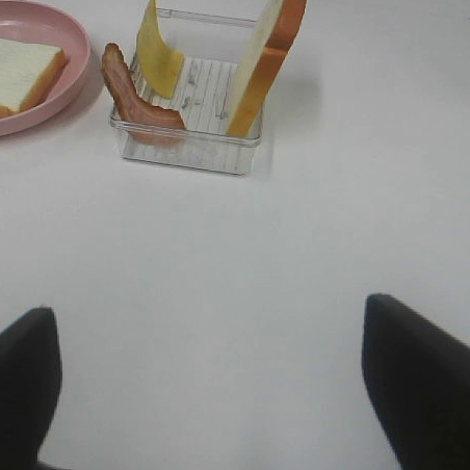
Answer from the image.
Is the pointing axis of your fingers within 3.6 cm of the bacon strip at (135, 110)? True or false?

false

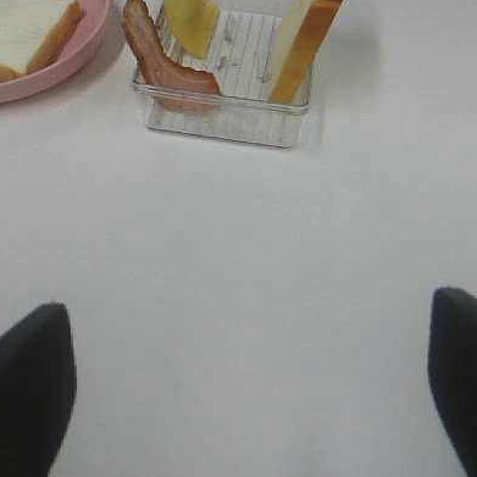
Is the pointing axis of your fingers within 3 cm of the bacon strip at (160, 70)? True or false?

false

